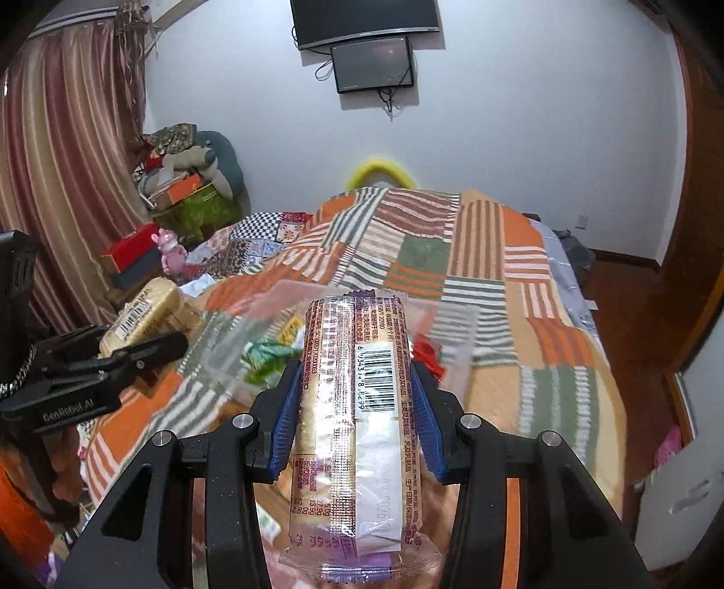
Q: Between the spot at pixel (x=352, y=405) and the spot at pixel (x=388, y=186), what's closest to the camera?
A: spot at pixel (x=352, y=405)
Q: How far does the spot at pixel (x=223, y=212) lie from the point of view of this shot, in mm? A rough figure will do. Just the number.
A: 1568
Q: For this photo, is the spot at pixel (x=350, y=243) or the spot at pixel (x=570, y=392) closer to the camera?
A: spot at pixel (x=570, y=392)
Q: How far back from the lens is the spot at pixel (x=245, y=220), in mm? A rough figure will do. Just the number.
A: 1091
Q: Need depth of the spot at pixel (x=525, y=116) from the camera. (Unit: mm) A rough figure will do. Just the number.
A: 1004
Q: Determine the distance from the spot at pixel (x=388, y=186) to the spot at pixel (x=223, y=212). (Unit: mm) A rough figure will do. Just the number.
A: 1027
